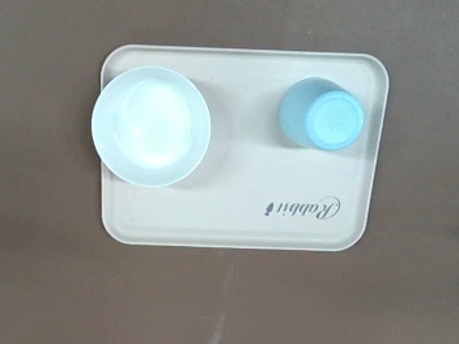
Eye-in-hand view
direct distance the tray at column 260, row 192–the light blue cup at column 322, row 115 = 136 millimetres
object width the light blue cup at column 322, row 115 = 63 millimetres
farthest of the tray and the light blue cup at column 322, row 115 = The tray
